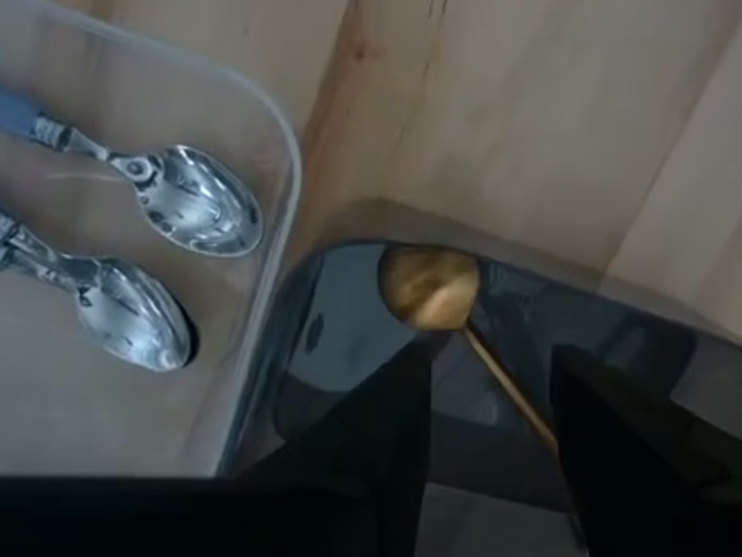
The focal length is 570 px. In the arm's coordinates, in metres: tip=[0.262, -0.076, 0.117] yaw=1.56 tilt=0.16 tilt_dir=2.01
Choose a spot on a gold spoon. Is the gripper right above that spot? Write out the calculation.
Gold spoon: at (431, 289)
Spot straight below the gripper: (430, 236)
Error right in the picture: about -0.001 m
Error up in the picture: about -0.020 m
Picture right, in the arm's axes = (cos(yaw), sin(yaw)) = (cos(1.56), sin(1.56)) = (0.011, 1.000)
Picture up, in the arm's axes = (-sin(yaw), cos(yaw)) = (-1.000, 0.011)
Move = error right * picture right + error up * picture up = -0.001 * (0.011, 1.000) + (-0.020) * (-1.000, 0.011) = (0.020, -0.001) m
New position = tip + move = (0.262, -0.076) + (0.020, -0.001) = (0.282, -0.077) m
Distance to move = sqrt(0.020^2 + (-0.001)^2) = 0.02002 m
Lined up (within 0.02 m)? 0.02002 >= 0.02, so no
